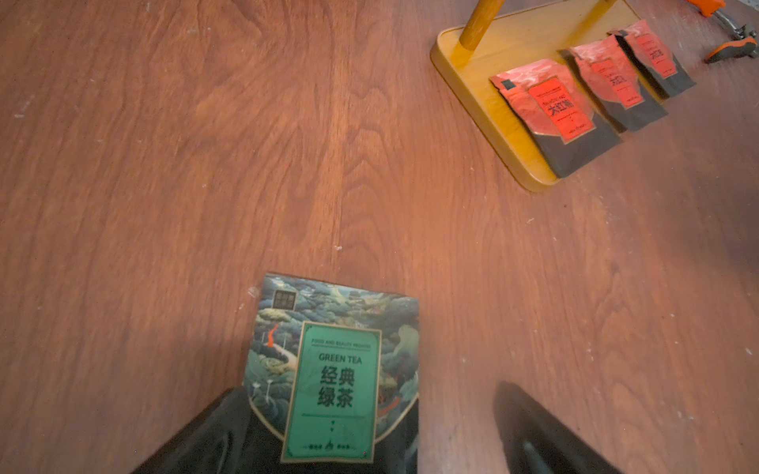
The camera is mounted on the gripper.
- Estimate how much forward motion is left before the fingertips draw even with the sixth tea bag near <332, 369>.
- I'd say 2.2 cm.
